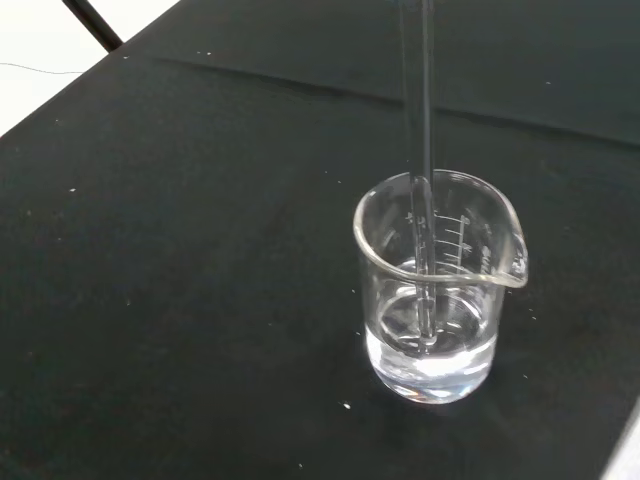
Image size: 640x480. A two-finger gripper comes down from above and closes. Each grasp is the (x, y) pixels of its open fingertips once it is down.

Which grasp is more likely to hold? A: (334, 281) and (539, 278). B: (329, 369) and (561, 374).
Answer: A

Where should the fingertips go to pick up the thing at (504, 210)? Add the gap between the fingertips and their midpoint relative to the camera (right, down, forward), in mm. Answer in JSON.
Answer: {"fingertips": [[335, 272], [534, 285]], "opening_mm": 90, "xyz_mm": [50, 17, 282]}

